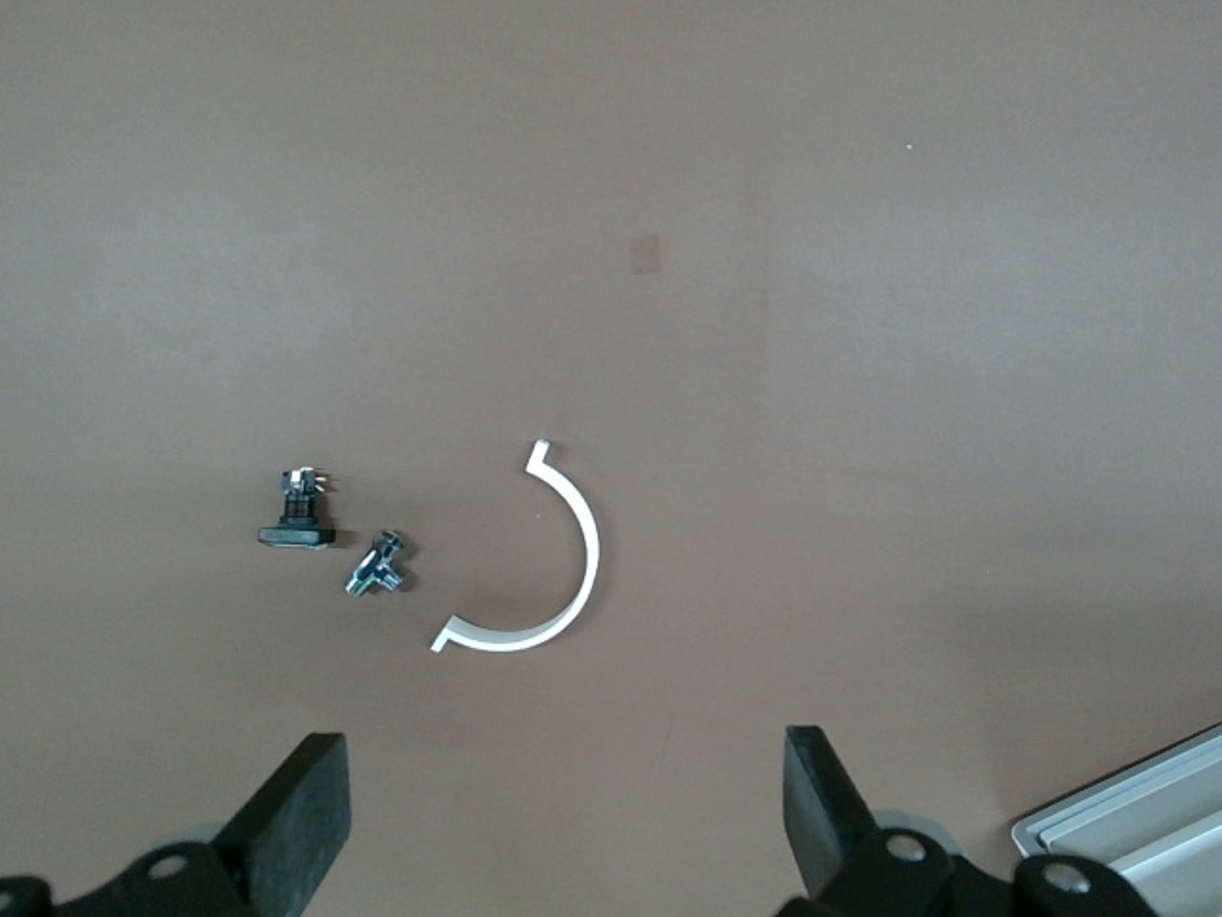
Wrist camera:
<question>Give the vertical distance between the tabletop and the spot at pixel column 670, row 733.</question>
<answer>0mm.</answer>
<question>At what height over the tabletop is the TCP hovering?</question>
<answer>434mm.</answer>
